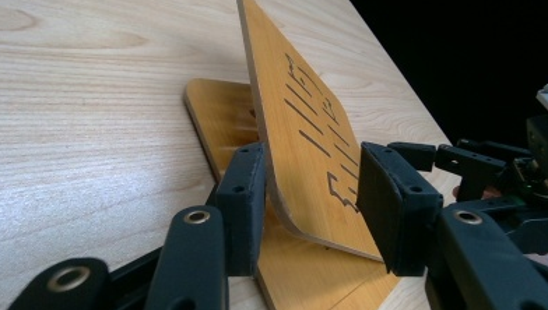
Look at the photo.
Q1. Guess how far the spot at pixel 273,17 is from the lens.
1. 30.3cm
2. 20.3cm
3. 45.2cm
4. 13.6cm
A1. 1

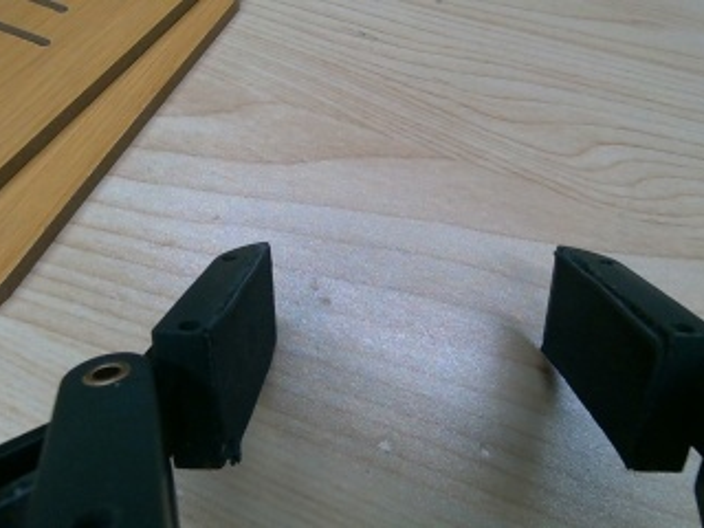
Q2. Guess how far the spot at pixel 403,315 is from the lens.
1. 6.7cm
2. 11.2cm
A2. 2

